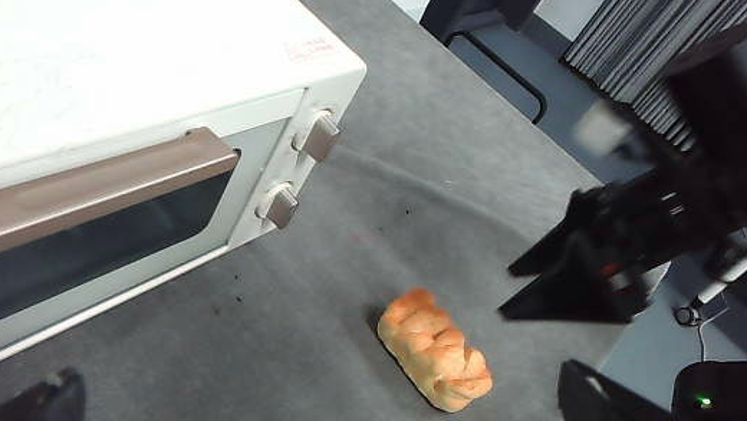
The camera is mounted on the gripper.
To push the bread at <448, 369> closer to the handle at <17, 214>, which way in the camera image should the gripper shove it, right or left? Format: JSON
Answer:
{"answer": "left"}
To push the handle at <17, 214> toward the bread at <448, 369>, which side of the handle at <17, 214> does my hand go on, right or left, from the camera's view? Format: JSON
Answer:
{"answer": "left"}
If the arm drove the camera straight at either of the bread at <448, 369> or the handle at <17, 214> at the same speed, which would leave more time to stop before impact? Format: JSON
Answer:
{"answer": "the bread"}
